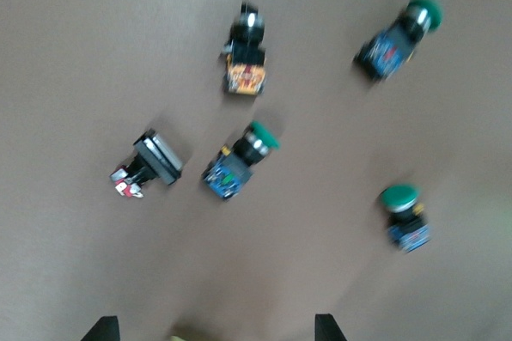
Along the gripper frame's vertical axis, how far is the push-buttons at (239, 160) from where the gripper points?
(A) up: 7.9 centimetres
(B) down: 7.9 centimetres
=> (A)
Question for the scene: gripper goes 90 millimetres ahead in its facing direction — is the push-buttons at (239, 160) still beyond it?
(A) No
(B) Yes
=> (B)
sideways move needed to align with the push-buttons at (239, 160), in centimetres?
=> Right: 1.2 centimetres
